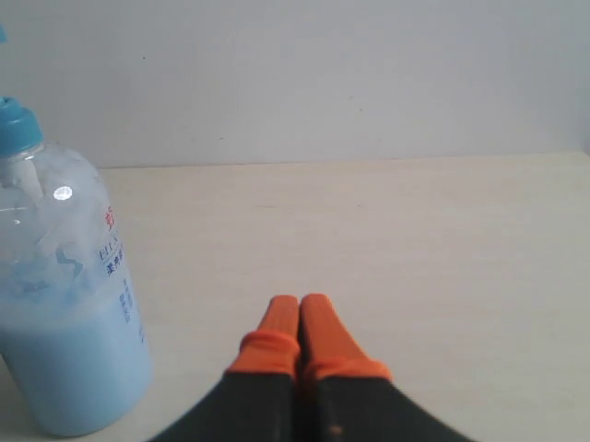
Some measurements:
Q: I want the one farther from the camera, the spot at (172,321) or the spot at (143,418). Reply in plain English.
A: The spot at (172,321), I'd say.
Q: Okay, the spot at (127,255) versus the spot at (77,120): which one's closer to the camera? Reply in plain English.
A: I'd say the spot at (127,255).
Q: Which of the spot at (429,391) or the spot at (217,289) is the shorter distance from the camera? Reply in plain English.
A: Closer: the spot at (429,391)
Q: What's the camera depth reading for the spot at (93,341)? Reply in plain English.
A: The depth is 27.7 centimetres.
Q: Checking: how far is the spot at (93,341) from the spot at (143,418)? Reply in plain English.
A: The distance is about 7.7 centimetres.
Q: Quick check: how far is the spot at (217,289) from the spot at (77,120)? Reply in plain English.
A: About 37.7 centimetres apart.
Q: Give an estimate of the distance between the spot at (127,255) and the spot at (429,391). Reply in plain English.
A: Somewhere around 32.1 centimetres.
